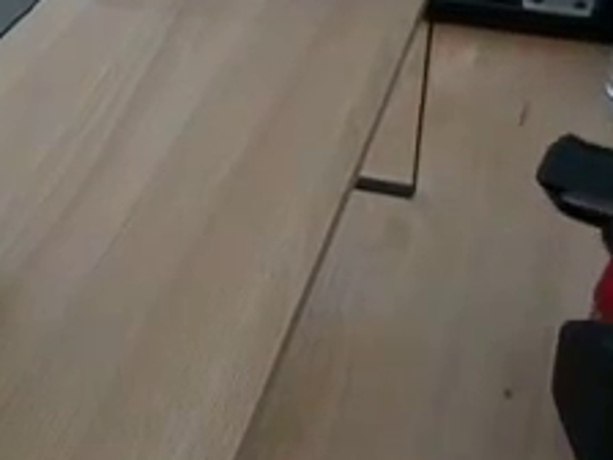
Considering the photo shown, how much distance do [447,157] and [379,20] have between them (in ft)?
0.574

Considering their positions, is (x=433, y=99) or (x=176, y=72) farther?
(x=433, y=99)

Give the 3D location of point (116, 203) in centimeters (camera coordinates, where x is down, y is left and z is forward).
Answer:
(-1.0, 7.6, 34.4)

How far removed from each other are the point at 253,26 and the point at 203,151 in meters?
0.106

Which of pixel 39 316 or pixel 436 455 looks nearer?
pixel 39 316

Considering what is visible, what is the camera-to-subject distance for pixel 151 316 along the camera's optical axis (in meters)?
0.299

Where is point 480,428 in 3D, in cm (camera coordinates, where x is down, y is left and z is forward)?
(9.6, -8.2, 44.8)

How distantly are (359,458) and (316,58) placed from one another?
19.1cm

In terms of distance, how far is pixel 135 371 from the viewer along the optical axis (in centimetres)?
28.2

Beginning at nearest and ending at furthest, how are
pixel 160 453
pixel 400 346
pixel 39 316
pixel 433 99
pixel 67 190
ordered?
pixel 160 453 < pixel 39 316 < pixel 67 190 < pixel 400 346 < pixel 433 99

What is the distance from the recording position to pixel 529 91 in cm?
66.1

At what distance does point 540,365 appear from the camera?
0.478m

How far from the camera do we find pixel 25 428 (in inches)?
10.37

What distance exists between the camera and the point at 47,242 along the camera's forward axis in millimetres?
326

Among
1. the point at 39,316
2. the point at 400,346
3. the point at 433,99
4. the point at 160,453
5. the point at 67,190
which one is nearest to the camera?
the point at 160,453

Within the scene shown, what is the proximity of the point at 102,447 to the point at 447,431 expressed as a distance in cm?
22.7

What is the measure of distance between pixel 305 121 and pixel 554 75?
0.348 meters

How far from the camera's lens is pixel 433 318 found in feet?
1.644

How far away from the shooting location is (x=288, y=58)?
0.422 metres

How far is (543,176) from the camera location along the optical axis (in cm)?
32.7

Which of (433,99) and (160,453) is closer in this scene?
(160,453)

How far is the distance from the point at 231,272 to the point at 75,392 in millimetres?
72

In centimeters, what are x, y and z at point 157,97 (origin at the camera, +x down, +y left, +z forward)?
(-6.1, 6.9, 39.8)
